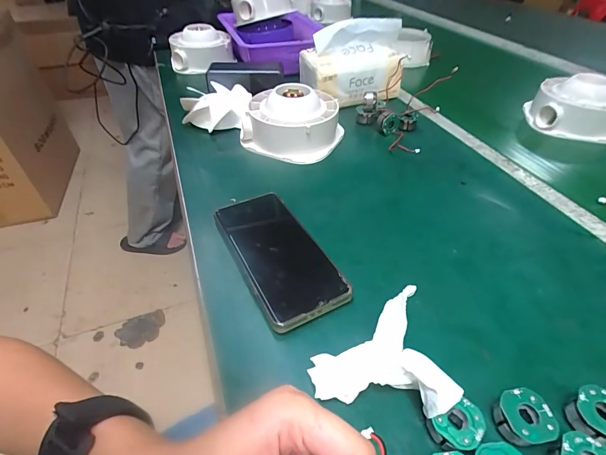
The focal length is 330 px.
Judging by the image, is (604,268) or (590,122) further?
(590,122)

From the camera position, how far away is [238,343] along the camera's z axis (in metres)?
0.27

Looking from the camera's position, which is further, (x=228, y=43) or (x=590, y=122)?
(x=228, y=43)

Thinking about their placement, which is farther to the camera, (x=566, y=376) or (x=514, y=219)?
(x=514, y=219)

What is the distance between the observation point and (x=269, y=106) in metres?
0.47

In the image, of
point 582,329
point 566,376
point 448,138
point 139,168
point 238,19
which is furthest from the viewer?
point 139,168

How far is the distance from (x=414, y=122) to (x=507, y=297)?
1.002 feet

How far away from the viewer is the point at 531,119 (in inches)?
21.35

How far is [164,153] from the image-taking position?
111.4cm

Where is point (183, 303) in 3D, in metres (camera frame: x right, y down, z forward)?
(-0.425, 0.269, 1.183)

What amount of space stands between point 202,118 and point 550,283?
472mm

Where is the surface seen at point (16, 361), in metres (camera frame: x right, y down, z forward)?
(-0.198, 0.093, 0.230)

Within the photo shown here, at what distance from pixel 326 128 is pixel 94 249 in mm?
1407

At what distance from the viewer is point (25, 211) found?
4.959 ft

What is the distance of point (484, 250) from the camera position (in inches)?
13.53

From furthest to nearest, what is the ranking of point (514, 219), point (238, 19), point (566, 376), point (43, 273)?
point (43, 273) > point (238, 19) > point (514, 219) > point (566, 376)

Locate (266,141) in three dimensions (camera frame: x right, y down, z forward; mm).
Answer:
(-51, -121, 469)

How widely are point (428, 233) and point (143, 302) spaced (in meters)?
1.18

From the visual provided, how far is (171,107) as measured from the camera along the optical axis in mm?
580

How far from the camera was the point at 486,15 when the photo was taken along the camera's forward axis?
37.92 inches

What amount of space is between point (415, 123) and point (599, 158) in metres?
0.60

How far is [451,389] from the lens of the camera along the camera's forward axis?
19.8cm

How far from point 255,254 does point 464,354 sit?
0.20 metres
